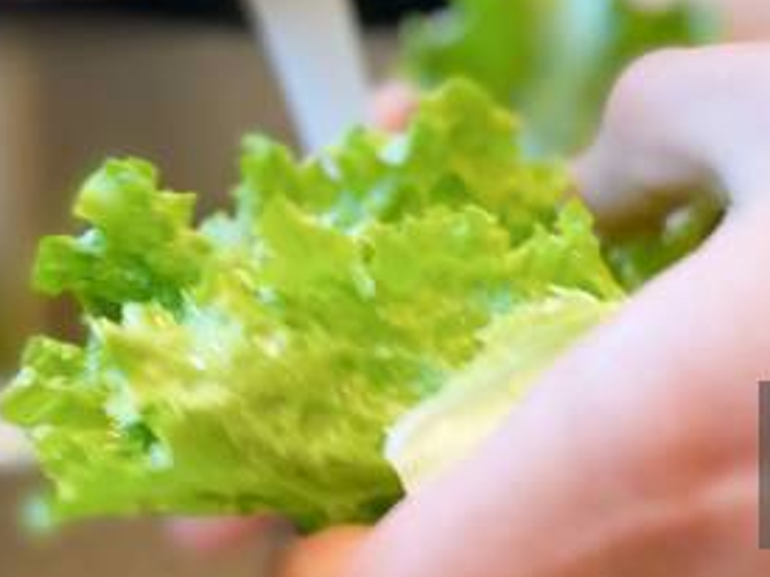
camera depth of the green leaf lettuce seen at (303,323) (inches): 21
